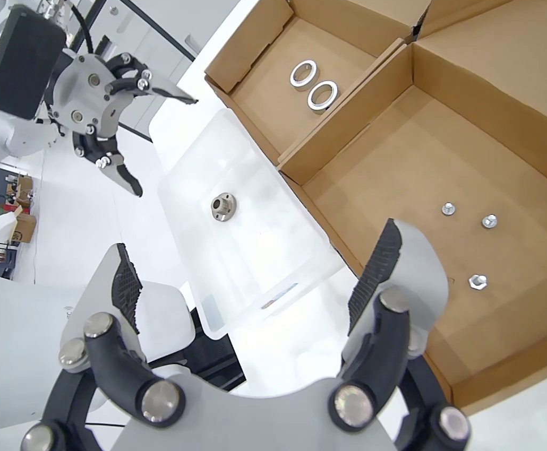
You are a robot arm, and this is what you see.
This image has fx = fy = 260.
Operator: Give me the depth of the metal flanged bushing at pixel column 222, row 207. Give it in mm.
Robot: 456 mm.
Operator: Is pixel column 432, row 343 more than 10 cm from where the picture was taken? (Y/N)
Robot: Y.
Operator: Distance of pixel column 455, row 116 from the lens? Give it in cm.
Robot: 30.7 cm.
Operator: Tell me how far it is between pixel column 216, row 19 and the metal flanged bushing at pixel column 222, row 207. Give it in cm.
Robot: 78.8 cm.
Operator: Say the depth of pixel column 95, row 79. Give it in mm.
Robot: 228 mm.
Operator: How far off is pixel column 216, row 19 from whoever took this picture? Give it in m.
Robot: 0.850 m.
